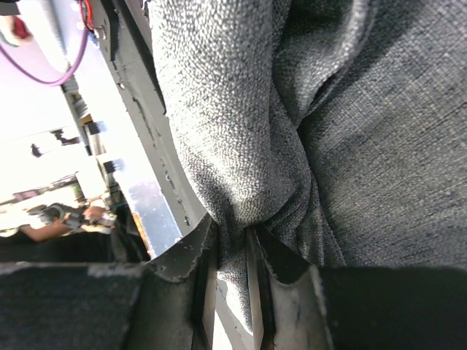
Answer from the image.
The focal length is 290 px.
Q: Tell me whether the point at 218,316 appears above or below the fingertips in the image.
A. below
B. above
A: A
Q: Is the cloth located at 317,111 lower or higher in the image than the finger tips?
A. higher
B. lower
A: A
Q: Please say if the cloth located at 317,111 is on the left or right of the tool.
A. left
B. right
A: B
